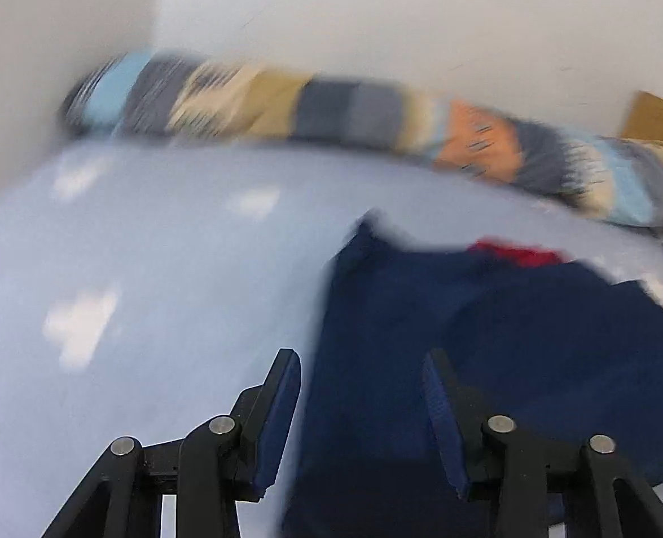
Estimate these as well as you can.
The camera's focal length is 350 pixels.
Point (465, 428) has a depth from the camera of 73 millimetres.
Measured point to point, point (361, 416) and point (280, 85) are 672 millimetres apart.
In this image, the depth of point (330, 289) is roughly 344 millimetres.
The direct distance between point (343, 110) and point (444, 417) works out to 669 millimetres.
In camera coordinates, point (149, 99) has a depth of 638 millimetres.
